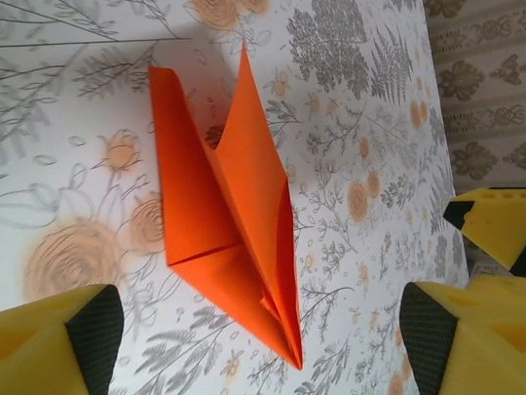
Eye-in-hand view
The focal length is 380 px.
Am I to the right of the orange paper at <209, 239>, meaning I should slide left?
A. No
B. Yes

B. Yes

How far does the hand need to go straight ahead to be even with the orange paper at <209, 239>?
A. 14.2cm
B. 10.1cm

B. 10.1cm

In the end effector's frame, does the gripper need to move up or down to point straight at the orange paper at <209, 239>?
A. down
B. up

A. down

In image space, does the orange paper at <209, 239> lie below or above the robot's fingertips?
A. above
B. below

A. above

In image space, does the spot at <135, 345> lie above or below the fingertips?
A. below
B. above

A. below

